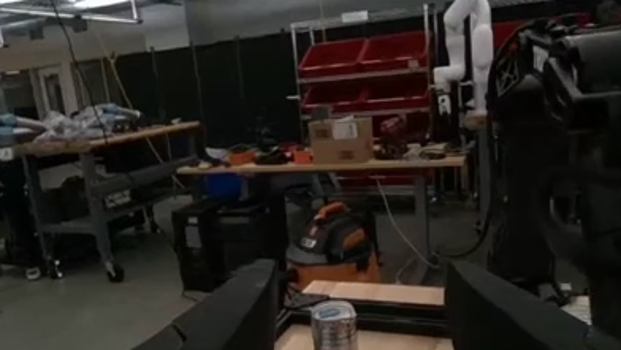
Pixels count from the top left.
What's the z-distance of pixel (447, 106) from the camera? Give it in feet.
8.3 ft
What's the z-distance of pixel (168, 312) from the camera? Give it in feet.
9.7 ft
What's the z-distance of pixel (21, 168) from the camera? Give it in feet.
12.1 ft
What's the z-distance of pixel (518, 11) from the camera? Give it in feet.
12.9 ft
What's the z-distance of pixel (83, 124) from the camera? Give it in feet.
11.9 ft
